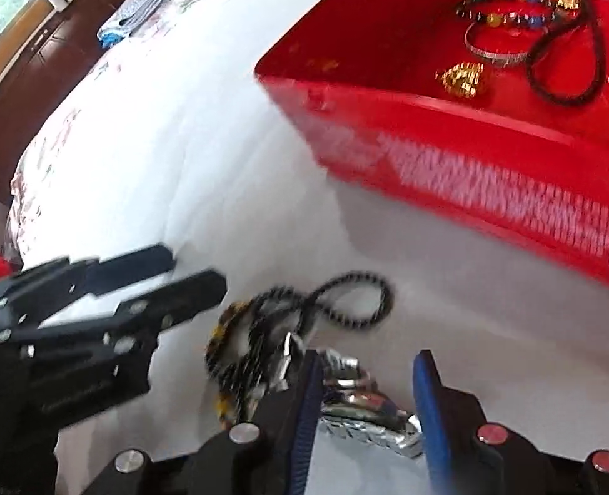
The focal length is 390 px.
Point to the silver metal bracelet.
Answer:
(366,417)

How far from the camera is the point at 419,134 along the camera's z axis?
0.349ft

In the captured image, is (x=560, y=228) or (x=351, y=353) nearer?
(x=560, y=228)

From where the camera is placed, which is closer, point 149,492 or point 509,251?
point 149,492

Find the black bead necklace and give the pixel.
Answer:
[347,298]

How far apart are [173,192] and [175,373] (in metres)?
0.13

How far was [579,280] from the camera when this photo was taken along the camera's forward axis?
0.11 metres

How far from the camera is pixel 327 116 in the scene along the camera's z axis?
132 mm

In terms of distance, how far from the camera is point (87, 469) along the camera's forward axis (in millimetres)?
195

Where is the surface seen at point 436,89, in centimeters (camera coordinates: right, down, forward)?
(6.6, -8.3, 18.0)

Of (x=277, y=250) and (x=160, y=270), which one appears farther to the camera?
(x=160, y=270)

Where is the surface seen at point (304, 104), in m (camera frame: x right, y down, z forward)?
(-0.001, -0.052, 0.135)

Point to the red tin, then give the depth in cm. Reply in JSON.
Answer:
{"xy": [585, 235], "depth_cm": 9.0}

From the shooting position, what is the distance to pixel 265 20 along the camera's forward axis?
12.62 inches

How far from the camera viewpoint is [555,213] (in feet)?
0.31

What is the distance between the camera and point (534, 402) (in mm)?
103

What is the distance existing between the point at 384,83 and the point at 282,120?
0.224 feet

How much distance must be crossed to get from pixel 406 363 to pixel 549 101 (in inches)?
5.34

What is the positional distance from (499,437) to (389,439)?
5.3 centimetres

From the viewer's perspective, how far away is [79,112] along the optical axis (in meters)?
1.61
